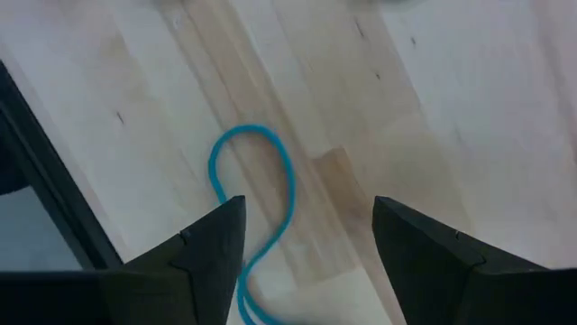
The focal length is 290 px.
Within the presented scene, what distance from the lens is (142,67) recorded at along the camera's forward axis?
0.369 ft

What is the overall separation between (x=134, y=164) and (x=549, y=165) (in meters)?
0.155

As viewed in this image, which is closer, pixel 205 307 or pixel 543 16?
pixel 205 307

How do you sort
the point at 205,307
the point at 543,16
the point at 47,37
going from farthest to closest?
the point at 47,37 → the point at 543,16 → the point at 205,307

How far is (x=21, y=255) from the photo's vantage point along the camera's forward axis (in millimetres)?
138

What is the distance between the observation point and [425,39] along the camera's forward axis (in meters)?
0.098

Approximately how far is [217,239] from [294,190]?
4.7 cm

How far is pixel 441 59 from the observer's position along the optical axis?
0.098 m

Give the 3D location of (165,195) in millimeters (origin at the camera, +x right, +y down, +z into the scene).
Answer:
(-51, 14, 122)

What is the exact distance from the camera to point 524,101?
0.098 meters

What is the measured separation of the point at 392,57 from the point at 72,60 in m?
0.123

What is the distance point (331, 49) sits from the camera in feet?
0.336

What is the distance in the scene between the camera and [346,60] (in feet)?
0.336

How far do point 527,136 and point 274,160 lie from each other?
8.9cm

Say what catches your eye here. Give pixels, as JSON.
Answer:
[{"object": "blue rubber band", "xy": [257, 185]}]

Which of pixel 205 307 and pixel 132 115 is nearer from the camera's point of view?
pixel 205 307

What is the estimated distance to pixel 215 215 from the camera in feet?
0.280

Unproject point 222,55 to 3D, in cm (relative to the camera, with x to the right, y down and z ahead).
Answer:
(-2.4, -3.9, 10.8)
